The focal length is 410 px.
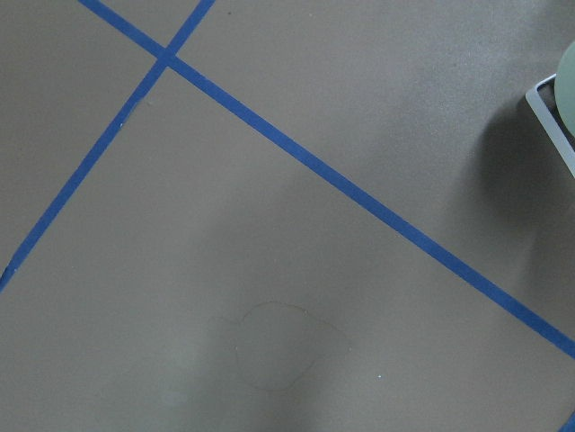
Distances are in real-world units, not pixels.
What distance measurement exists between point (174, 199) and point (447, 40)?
0.236 m

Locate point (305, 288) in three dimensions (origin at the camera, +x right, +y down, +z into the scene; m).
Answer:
(0.013, 0.055, 0.306)

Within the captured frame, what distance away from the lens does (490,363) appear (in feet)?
0.954

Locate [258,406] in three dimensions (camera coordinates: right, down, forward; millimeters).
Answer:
(-22, 141, 305)

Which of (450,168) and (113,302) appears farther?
(113,302)

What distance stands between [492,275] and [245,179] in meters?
0.192

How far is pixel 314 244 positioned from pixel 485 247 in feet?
0.398

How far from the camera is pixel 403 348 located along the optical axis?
0.297 meters

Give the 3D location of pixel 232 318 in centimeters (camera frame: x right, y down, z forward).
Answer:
(-4.1, 7.8, 31.1)

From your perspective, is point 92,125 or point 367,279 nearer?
point 367,279

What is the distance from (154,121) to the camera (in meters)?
0.324

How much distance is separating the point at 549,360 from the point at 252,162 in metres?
0.254

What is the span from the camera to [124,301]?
31.9 centimetres

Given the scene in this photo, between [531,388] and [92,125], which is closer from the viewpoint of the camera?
[531,388]

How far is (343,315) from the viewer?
11.92 inches

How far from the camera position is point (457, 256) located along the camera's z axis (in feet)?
0.974

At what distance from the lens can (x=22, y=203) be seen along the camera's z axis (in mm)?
331

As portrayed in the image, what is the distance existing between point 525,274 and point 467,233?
1.89 inches

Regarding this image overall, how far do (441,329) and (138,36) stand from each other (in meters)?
0.321

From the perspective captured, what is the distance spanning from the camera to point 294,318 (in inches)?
12.05

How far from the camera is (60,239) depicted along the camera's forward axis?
0.327m
